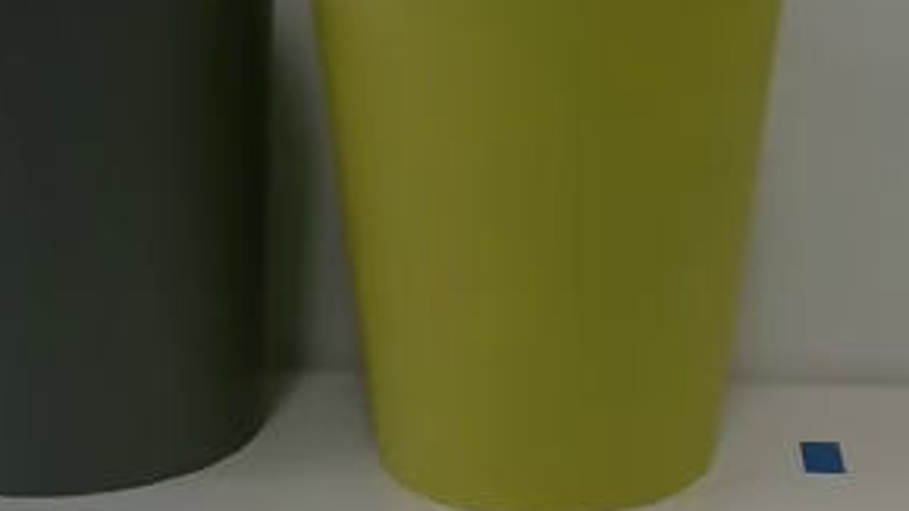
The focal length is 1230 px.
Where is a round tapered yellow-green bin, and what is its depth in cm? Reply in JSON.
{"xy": [550, 208], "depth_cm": 45.6}
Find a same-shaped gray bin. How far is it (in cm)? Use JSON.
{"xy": [73, 186], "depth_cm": 46.9}
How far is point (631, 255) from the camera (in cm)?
47.2
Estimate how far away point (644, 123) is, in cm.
44.9
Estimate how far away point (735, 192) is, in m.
0.498
